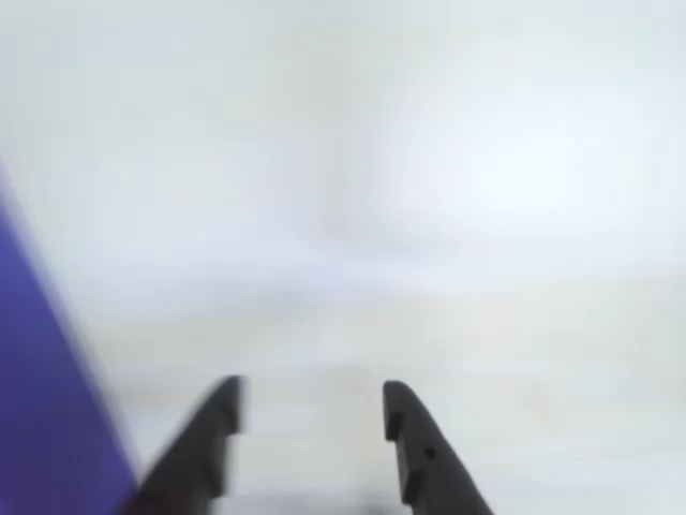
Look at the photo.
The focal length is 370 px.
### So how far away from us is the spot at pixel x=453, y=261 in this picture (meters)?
The depth is 0.166 meters.

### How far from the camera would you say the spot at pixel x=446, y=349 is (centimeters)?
Depth: 17.0 centimeters.

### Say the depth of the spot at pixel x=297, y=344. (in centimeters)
The camera is 17.4 centimeters from the spot at pixel x=297, y=344.

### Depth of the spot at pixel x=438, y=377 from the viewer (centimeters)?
The spot at pixel x=438, y=377 sits about 17.2 centimeters away.

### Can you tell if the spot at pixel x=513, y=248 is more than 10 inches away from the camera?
No

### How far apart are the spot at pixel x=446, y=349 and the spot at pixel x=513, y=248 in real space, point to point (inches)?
approx 2.1 inches

